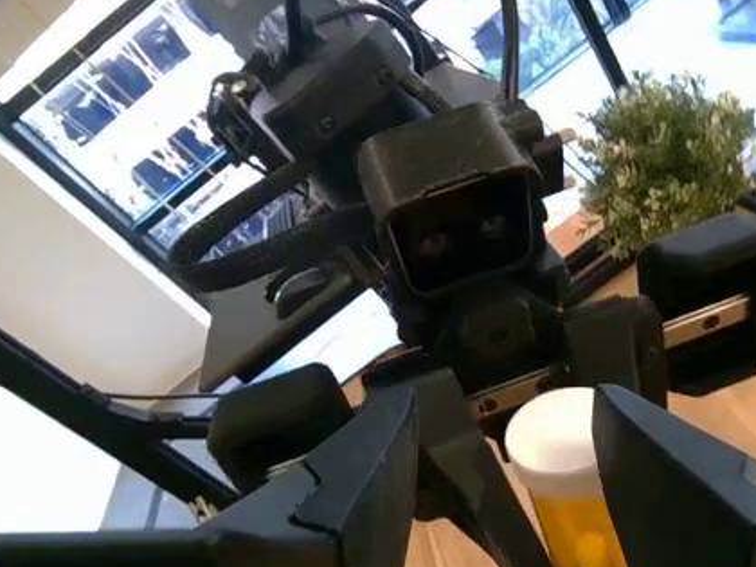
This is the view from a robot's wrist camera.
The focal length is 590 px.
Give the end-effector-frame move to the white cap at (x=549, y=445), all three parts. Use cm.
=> right 0.7, down 0.9, forward 0.2
